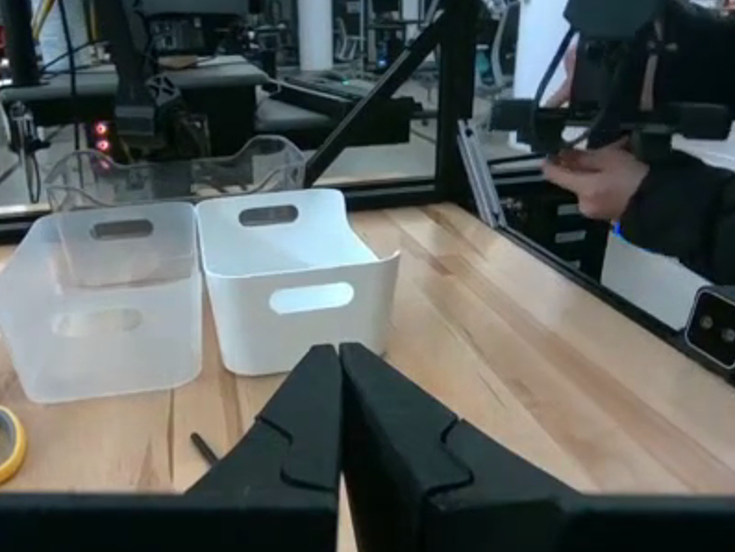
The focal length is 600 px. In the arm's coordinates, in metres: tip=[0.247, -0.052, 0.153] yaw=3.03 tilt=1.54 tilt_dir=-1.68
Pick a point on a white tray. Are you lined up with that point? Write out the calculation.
White tray: at (295, 275)
Where the gripper would land if it went straight down: below the image
Error right in the image ≈ -0.010 m
Error up in the image ≈ 0.271 m
Image right, in the arm's axes = (cos(yaw), sin(yaw)) = (cos(3.03), sin(3.03)) = (-0.994, 0.111)
Image up, in the arm's axes = (-sin(yaw), cos(yaw)) = (-0.111, -0.994)
Move = error right × image right + error up × image up = -0.010 × (-0.994, 0.111) + 0.271 × (-0.111, -0.994) = (-0.020, -0.270) m
Goal = tip + move = (0.247, -0.052) + (-0.020, -0.270) = (0.227, -0.322) m
Length of the move = √((-0.020)² + (-0.270)²) = 0.271 m
Lined up (within 0.02 m)? 0.271 ≥ 0.02, so no
